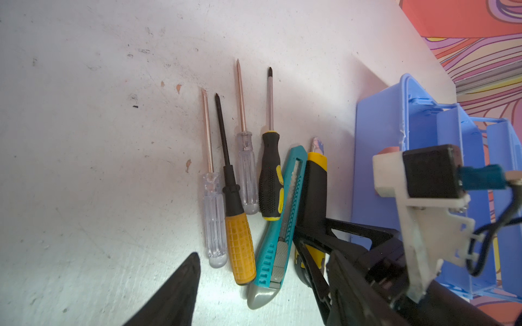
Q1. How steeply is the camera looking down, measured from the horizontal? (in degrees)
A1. 59 degrees.

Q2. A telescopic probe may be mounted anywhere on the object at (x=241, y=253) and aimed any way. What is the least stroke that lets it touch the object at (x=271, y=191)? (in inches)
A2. 0.7 inches.

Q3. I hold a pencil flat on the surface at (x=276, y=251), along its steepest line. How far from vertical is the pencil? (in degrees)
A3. 80 degrees.

